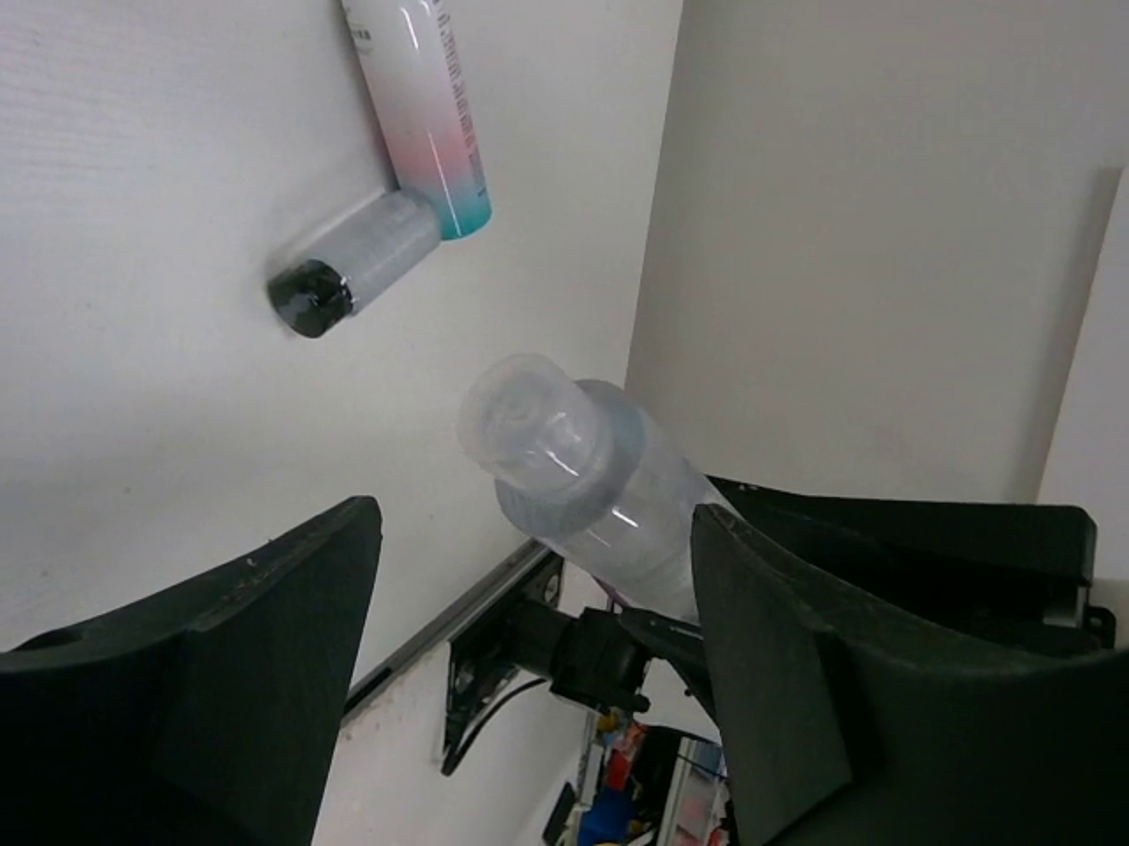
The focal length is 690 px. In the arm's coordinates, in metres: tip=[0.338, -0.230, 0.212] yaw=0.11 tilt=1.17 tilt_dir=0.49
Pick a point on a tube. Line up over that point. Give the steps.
Tube: pixel (401, 36)
Spot straight below the gripper: (3, 361)
Offset right in the picture ≈ 0.171 m
Offset up in the picture ≈ 0.089 m
Picture right, in the arm's axes = (cos(yaw), sin(yaw)) = (cos(0.11), sin(0.11)) = (0.994, 0.110)
Picture up, in the arm's axes = (-sin(yaw), cos(yaw)) = (-0.110, 0.994)
Move = offset right * picture right + offset up * picture up = 0.171 * (0.994, 0.110) + 0.089 * (-0.110, 0.994) = (0.160, 0.107) m
New position = tip + move = (0.338, -0.230) + (0.160, 0.107) = (0.498, -0.123) m
Distance to move = sqrt(0.160^2 + 0.107^2) = 0.192 m
Lined up already (within 0.02 m)? 0.192 >= 0.02, so no
